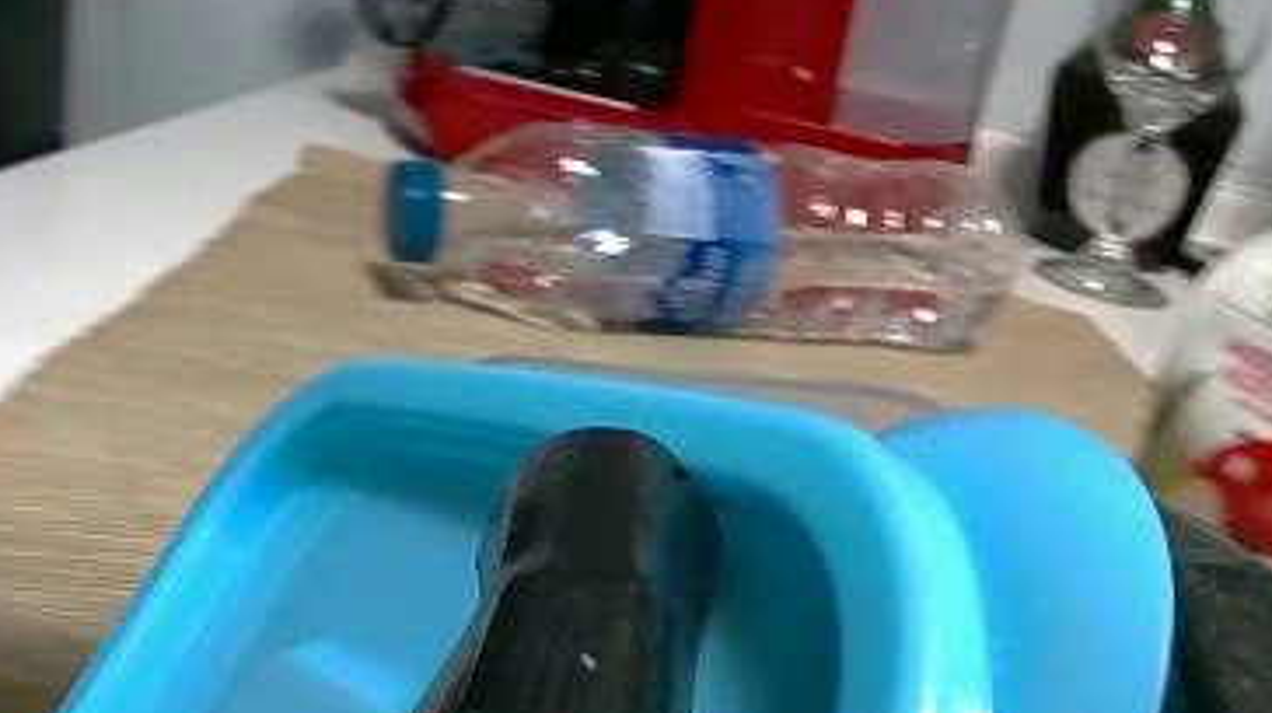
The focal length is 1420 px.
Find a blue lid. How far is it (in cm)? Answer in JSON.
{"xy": [417, 183], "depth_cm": 40.1}
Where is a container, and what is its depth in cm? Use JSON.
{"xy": [931, 672], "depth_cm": 7.6}
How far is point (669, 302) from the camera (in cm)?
42.8
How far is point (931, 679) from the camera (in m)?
0.076
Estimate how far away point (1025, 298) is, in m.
0.609
